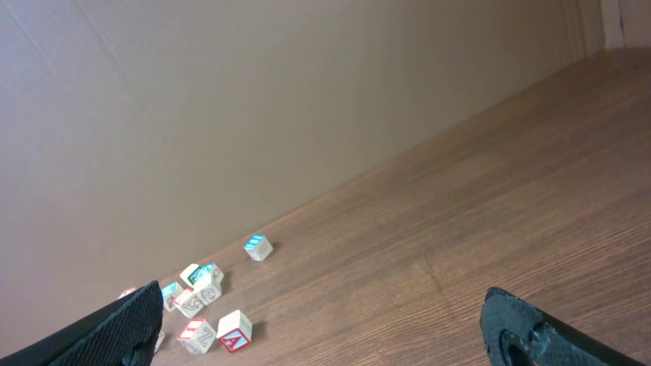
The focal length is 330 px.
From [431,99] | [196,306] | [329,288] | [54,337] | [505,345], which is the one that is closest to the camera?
[54,337]

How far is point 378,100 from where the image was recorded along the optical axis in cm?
58.9

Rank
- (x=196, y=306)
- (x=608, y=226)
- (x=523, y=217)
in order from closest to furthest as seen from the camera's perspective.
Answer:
(x=608, y=226) → (x=523, y=217) → (x=196, y=306)

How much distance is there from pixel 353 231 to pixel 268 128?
24.4 cm

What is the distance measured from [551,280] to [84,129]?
0.688 metres

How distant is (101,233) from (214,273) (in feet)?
0.926

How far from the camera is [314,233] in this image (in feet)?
1.741

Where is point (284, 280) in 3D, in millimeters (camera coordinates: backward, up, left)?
(-463, -137, 58)

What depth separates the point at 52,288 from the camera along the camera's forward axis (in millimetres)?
668

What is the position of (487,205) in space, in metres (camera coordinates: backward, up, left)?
(-0.390, -0.026, -0.190)

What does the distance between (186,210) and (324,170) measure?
10.94 inches

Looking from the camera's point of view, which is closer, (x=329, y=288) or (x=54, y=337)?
(x=54, y=337)

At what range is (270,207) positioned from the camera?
648mm

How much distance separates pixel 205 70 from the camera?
0.543 metres

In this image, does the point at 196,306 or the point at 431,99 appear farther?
the point at 431,99

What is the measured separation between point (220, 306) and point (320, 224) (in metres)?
0.195

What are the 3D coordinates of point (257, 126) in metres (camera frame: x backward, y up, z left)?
(-0.585, 0.100, 0.120)

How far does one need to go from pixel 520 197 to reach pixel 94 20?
2.135 ft

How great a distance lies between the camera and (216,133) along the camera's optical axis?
58.2 centimetres

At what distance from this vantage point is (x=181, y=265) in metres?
0.678

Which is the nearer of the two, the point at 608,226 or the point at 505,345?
the point at 505,345

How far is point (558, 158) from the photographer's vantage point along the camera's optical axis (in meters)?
0.400

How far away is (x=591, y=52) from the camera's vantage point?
59.6 centimetres
